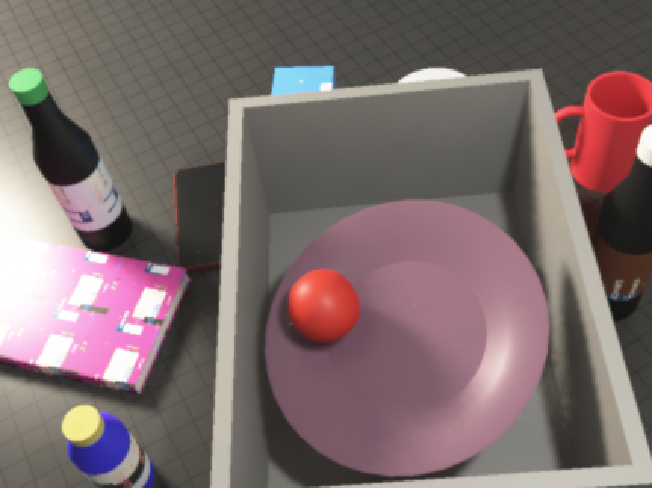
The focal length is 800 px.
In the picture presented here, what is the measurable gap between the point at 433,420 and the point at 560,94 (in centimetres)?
50.6

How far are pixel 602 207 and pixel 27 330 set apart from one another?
0.57m

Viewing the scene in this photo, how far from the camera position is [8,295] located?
858mm

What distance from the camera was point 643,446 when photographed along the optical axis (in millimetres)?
544

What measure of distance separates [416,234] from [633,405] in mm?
233

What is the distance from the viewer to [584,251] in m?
0.64

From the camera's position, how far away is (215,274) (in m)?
0.87

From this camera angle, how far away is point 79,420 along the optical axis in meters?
0.65

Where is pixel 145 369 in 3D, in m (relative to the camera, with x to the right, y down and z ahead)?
(-0.179, 0.125, 0.803)

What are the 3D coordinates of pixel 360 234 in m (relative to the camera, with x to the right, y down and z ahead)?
(0.031, -0.008, 0.720)

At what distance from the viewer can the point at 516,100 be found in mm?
777

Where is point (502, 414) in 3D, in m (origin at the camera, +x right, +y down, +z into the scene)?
(0.135, 0.130, 0.612)

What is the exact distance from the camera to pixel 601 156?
0.84m

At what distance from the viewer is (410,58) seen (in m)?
1.04

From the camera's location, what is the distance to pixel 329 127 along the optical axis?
2.618 ft
